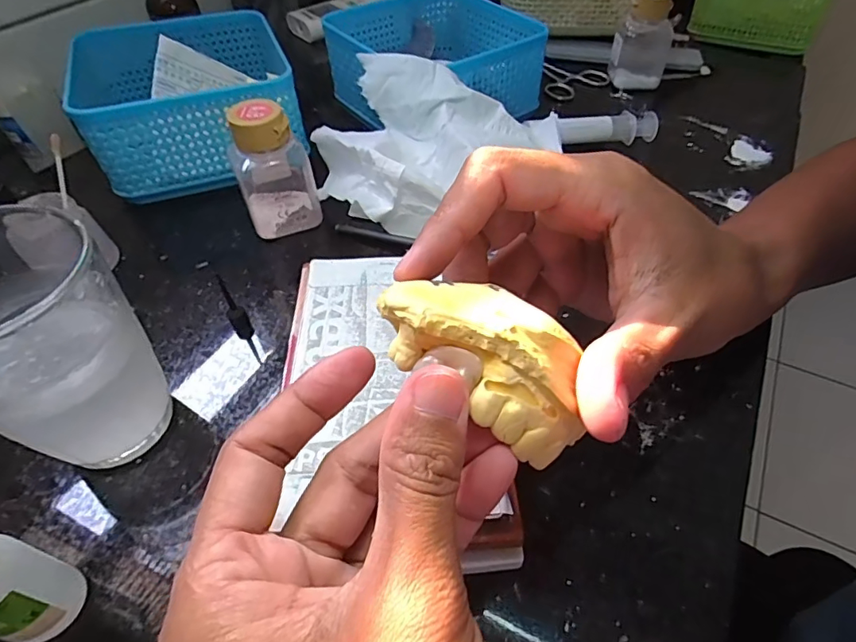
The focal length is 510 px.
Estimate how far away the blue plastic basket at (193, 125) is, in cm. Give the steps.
Opposite edges: (66, 116), (293, 70)
Physical span ≈ 16.6 cm
Apparent span = sqrt((293 - 66)^2 + (116 - 70)^2) = 232 px
Distance = focal length * physical span / apparent span = 510 * 16.6 / 232 = 36.5 cm
